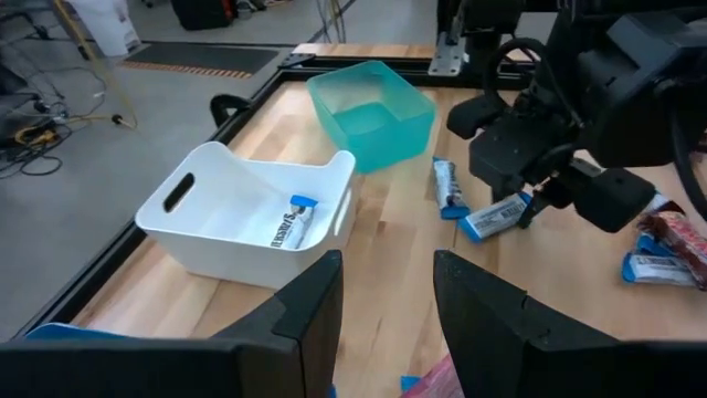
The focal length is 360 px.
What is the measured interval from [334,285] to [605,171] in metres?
0.30

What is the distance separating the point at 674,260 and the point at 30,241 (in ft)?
7.62

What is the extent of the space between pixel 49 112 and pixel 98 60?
1006mm

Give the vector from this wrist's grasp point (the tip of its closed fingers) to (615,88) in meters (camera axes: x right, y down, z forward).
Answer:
(0.133, -0.082, 0.086)

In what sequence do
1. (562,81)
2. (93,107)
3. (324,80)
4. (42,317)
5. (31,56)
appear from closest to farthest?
(562,81)
(42,317)
(324,80)
(93,107)
(31,56)

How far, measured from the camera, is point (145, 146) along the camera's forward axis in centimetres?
219.4

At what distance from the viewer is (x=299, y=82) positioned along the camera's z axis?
0.69 meters

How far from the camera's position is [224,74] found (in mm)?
2815

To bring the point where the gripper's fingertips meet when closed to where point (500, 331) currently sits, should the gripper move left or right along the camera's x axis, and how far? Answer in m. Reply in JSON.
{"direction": "right", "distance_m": 0.016}

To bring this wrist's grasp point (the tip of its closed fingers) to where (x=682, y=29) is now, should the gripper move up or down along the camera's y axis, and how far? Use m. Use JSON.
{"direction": "up", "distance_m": 0.108}

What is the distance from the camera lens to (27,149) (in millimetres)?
2324

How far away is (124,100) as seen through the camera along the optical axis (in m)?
2.65

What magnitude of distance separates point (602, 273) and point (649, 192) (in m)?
0.10

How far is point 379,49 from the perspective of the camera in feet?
2.47

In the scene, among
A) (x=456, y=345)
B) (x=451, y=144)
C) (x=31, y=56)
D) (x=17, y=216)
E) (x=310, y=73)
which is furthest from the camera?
(x=31, y=56)

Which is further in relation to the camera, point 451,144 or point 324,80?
point 324,80

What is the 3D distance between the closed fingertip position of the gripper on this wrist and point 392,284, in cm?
25.2

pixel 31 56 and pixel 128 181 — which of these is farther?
pixel 31 56

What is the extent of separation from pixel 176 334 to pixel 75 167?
2.36 meters

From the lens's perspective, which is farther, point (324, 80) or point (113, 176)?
point (113, 176)

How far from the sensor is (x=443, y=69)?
618 mm

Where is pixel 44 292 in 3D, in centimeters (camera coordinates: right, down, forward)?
(-130.1, 37.6, 147.8)

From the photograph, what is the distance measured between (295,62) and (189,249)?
49.5cm

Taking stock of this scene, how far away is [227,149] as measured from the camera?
16.76 inches

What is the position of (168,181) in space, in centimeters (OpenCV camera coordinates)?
(-20.3, -2.2, 38.4)

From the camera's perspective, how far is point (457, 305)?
0.279ft

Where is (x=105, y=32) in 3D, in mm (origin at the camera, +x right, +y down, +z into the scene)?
(-2301, -1554, 3245)
